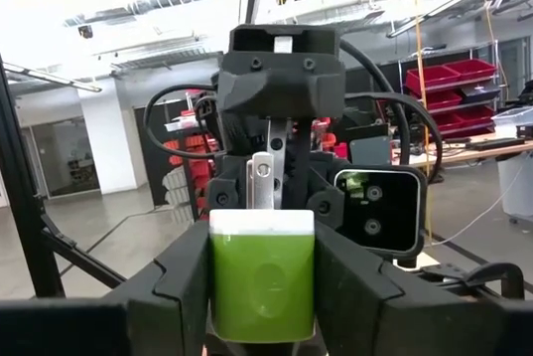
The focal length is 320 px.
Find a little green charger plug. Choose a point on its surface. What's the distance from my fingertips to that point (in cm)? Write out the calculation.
Where the fingertips would meet: at (255, 232), depth ≈ 10.9 cm
Little green charger plug: at (261, 238), depth ≈ 8.8 cm
Forward = object depth - fingertip depth = 8.8 - 10.9 = -2.1 cm
Right of the fingertips ≈ 0.0 cm
Down from the fingertips ≈ -0.2 cm
Straight-line distance = √(forward² + right² + down²) = √((-2.1)² + 0.0² + (-0.2)²) = 2.1 cm
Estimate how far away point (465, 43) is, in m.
4.836
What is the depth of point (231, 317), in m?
0.087
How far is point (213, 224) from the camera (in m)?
0.091
